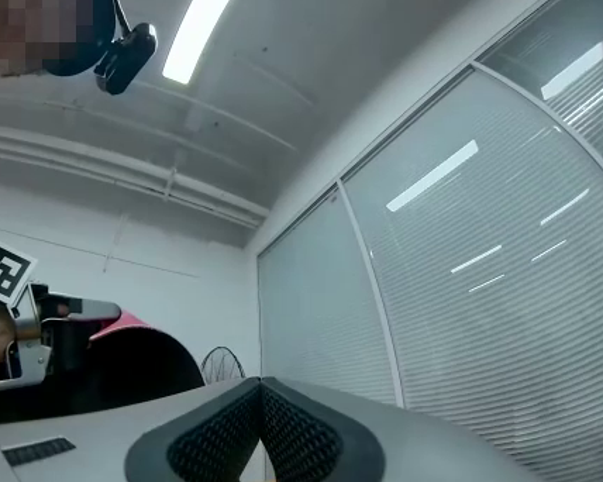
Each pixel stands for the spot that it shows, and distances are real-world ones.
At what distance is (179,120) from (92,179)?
42.04 inches

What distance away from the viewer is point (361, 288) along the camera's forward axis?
1041 mm

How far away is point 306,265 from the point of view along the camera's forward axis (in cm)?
140.6

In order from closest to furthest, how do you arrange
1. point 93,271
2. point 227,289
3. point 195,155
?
point 93,271
point 227,289
point 195,155

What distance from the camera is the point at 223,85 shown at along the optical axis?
5.665ft

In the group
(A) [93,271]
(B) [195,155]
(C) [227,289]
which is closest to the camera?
(A) [93,271]

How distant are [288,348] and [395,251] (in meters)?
0.88

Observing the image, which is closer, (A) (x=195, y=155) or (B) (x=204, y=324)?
(B) (x=204, y=324)

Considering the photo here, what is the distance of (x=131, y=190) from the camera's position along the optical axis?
5.649 feet

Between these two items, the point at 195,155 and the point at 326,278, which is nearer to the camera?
the point at 326,278

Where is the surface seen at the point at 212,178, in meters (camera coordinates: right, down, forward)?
(-1.011, -0.752, 2.320)

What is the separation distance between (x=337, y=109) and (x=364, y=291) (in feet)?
4.81

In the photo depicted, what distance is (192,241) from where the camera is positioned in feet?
6.10

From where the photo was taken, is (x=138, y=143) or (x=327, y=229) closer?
(x=327, y=229)

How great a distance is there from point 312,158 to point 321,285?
104.5 centimetres

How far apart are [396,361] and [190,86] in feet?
7.93

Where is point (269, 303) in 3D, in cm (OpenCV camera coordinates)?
(-24.0, 48.3, 157.7)

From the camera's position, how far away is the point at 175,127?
192.2cm

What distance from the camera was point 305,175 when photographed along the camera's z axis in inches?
68.23

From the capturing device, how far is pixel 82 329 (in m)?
0.16

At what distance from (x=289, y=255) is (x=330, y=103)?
1371 millimetres

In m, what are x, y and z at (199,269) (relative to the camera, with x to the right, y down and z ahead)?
(-0.906, 0.243, 1.742)

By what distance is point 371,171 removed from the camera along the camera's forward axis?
1234 mm
